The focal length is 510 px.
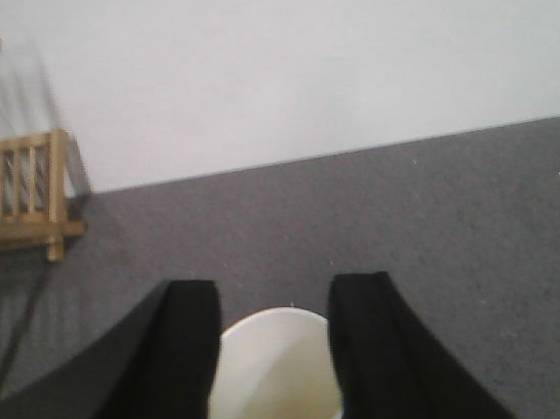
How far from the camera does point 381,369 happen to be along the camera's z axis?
8.2cm

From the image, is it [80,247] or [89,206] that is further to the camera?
[89,206]

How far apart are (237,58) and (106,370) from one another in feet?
1.887

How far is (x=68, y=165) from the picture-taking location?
727 millimetres

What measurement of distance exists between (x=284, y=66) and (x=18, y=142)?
0.372 meters

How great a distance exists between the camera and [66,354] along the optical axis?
51.4 centimetres

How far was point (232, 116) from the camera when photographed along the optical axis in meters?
0.662

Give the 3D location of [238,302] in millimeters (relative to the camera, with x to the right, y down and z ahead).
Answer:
(-42, 95, 520)

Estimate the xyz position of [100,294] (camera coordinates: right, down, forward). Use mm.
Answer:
(-202, 95, 575)

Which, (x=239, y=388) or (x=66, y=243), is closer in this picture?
(x=239, y=388)

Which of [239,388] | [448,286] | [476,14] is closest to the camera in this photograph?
[239,388]

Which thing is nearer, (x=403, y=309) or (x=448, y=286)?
(x=403, y=309)

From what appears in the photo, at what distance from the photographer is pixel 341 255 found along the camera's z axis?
541mm

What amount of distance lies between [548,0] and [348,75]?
0.232 metres

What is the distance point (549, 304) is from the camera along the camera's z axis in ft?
1.451

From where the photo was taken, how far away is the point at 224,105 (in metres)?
0.652

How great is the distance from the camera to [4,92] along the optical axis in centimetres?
66.0

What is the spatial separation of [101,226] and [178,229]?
12.0 cm

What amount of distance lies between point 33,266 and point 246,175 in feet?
0.963

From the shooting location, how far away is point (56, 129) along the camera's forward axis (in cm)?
65.6

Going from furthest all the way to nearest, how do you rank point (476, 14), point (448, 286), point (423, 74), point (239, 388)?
point (423, 74), point (476, 14), point (448, 286), point (239, 388)

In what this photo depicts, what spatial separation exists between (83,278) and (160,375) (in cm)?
56.7

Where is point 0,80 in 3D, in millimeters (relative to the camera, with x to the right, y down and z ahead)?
(-364, -169, 651)
